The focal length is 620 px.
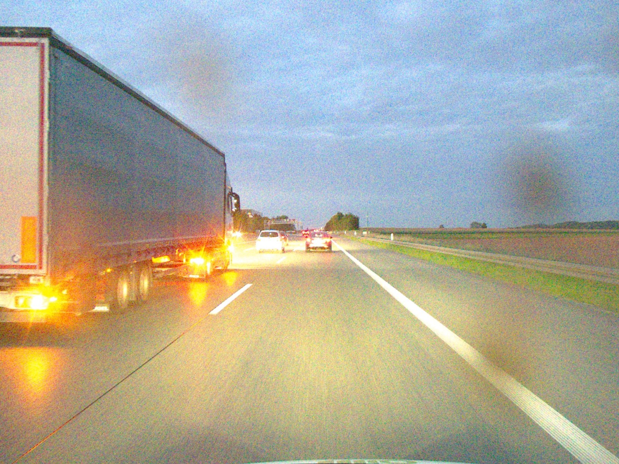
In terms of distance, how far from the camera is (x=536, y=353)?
7.82m

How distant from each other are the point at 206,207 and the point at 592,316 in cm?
1110

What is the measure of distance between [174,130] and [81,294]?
19.1 ft

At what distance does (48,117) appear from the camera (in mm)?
8094

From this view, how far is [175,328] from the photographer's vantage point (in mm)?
9747

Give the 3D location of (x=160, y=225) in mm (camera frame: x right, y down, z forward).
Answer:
(-3173, -137, 13463)

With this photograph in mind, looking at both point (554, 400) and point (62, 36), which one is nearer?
point (554, 400)

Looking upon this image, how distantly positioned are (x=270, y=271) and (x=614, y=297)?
42.8ft

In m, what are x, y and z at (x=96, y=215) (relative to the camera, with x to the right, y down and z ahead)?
(-3.29, -0.24, 9.82)

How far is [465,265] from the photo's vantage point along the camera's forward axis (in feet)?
83.4

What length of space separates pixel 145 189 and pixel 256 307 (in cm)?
310

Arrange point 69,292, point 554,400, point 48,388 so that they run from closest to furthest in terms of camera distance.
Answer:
point 554,400 < point 48,388 < point 69,292

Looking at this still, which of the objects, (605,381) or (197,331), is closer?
(605,381)

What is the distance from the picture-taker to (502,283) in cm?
1825

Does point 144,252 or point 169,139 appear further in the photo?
point 169,139

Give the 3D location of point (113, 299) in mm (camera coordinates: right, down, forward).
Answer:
(-3336, 1107, 10825)

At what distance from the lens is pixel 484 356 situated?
7.52 meters

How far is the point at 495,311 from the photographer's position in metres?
11.9

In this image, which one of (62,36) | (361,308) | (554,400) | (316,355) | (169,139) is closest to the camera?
(554,400)

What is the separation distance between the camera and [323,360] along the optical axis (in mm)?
7339

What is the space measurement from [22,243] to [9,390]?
201 centimetres

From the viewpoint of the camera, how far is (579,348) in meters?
8.04

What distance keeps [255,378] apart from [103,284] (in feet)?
15.7
